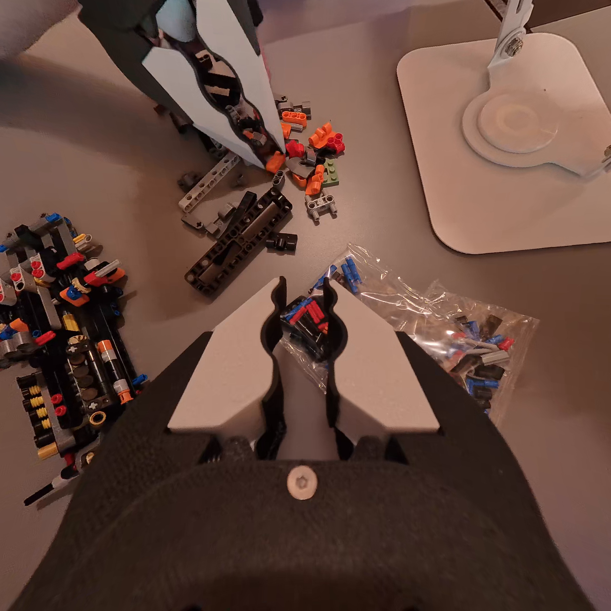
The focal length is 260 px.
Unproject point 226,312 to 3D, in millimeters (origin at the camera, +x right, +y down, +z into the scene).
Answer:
(-62, 6, 202)

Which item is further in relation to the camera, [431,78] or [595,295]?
[431,78]

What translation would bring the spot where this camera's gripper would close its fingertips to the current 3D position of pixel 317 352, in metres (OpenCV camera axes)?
(0.008, 0.048, 0.032)

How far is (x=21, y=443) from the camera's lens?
184mm

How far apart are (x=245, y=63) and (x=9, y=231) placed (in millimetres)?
257

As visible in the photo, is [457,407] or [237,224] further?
[237,224]

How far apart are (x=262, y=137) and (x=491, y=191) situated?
204mm

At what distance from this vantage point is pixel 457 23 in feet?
0.882

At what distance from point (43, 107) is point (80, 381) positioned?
31.8 cm

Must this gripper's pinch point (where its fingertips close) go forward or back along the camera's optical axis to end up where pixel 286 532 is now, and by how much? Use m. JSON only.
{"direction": "back", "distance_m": 0.109}

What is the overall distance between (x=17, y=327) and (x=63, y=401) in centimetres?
7.7

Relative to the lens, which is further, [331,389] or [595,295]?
[595,295]

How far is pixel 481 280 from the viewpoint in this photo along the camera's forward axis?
19.5cm

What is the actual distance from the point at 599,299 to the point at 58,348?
1.249 feet

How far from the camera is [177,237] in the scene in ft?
0.731

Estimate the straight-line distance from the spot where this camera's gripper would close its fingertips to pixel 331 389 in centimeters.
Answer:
8.8

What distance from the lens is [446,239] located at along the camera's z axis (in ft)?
0.664

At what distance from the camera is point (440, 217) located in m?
0.208

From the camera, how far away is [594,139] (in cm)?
21.5

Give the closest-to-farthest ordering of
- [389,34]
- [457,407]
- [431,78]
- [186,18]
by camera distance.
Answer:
[457,407] < [186,18] < [431,78] < [389,34]

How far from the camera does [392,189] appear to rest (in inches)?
8.72

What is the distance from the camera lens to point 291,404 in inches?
7.08

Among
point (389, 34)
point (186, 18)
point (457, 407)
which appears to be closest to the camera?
point (457, 407)

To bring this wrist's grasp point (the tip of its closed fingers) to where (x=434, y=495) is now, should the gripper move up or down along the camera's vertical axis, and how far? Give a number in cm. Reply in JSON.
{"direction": "down", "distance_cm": 5.0}

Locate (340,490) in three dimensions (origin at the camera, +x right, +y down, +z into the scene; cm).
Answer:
(0.7, 3.5, 4.8)

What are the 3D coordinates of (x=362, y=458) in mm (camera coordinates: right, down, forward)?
(13, 34, 56)

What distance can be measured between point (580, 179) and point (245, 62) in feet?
0.899
